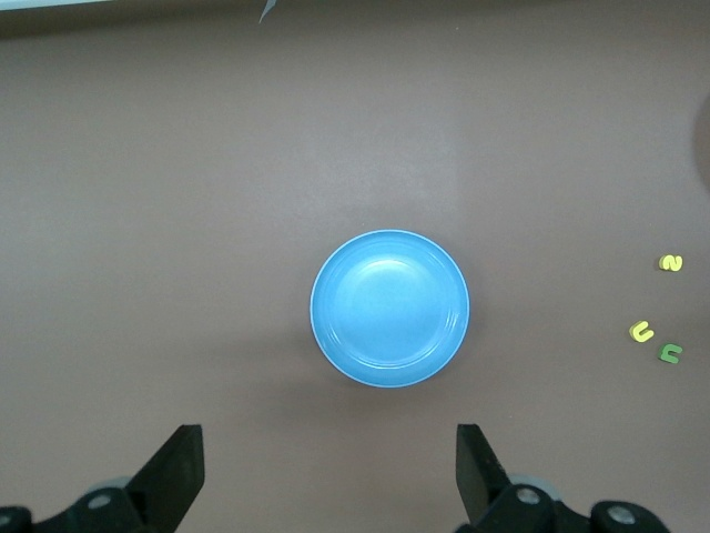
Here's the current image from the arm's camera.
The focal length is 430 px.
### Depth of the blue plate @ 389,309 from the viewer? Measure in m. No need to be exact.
Approximately 0.55 meters.

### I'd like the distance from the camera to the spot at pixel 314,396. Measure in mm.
Approximately 561 millimeters.

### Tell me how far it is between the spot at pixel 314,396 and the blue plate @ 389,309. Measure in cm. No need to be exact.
Approximately 15 centimeters.

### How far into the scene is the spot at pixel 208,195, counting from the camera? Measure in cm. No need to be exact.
Approximately 54 centimeters.

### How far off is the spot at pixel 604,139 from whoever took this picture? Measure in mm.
Approximately 543 millimeters.

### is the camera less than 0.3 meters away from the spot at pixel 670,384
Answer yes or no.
No.

